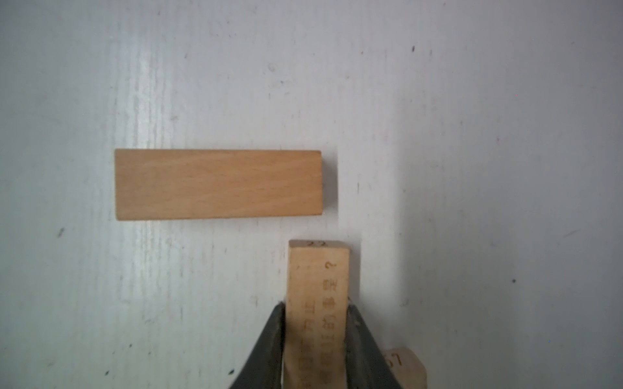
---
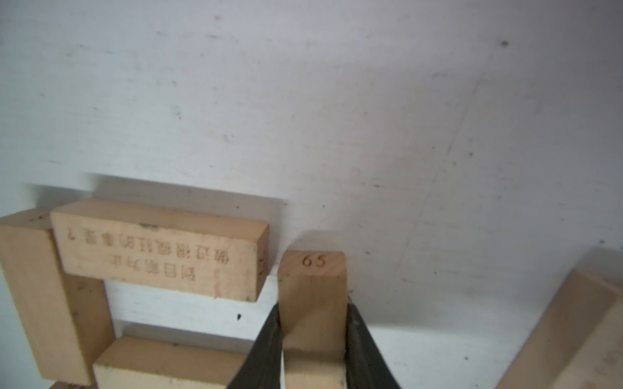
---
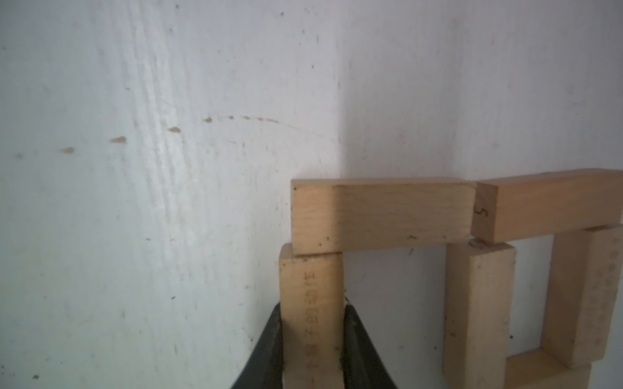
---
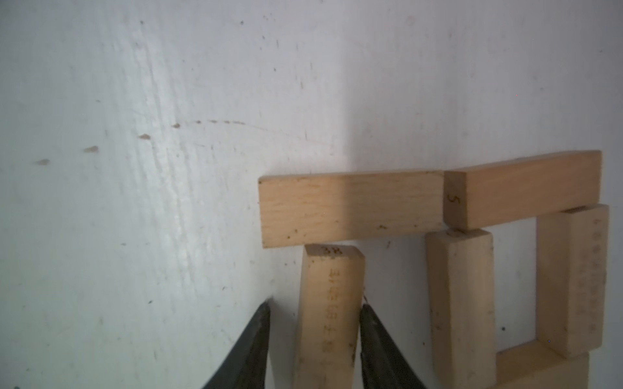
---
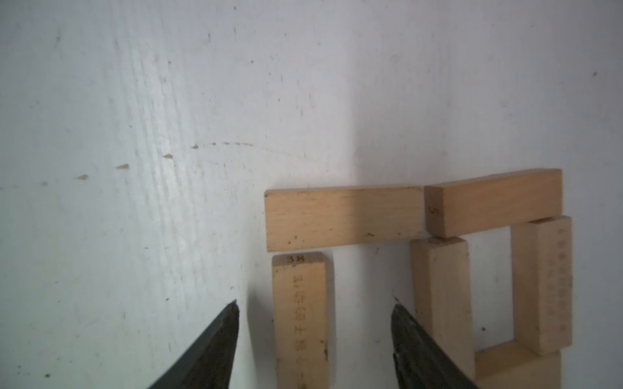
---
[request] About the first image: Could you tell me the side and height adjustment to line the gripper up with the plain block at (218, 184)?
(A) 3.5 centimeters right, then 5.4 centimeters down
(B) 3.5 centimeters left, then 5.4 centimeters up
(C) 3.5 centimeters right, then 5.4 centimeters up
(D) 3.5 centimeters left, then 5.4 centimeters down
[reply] B
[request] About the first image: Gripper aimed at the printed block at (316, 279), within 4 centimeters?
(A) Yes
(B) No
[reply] A
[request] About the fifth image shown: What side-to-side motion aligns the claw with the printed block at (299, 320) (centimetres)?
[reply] 0.6 centimeters left.
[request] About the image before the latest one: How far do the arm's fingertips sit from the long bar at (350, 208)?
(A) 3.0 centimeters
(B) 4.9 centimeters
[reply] B
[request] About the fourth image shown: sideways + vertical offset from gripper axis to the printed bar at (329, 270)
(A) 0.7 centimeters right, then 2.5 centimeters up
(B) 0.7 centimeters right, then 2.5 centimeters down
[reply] A
